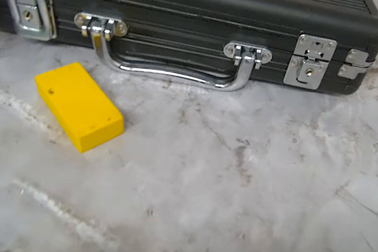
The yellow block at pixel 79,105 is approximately 3 cm in width.
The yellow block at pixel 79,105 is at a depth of 21 cm.
